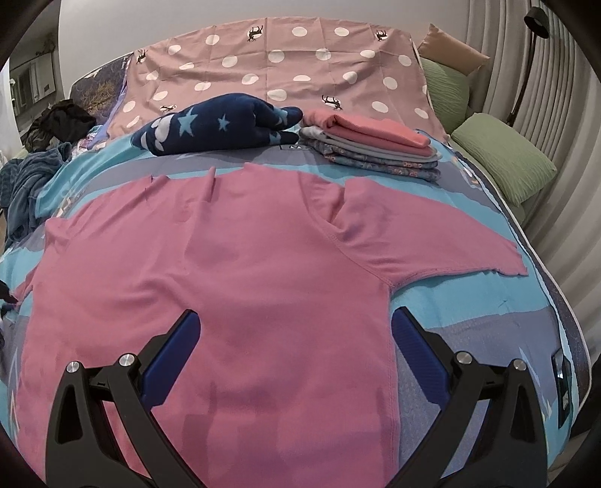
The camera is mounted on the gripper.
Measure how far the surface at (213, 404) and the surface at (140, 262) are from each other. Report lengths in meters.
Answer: 0.145 m or so.
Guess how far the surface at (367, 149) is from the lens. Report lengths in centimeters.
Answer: About 31.2 cm.
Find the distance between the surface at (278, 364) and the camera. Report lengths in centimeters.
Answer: 14.0 cm from the camera.
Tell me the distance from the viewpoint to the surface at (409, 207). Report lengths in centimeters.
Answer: 26.4 cm from the camera.
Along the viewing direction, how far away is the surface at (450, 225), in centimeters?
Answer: The depth is 25.7 cm.
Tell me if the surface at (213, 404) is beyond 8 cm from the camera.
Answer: yes
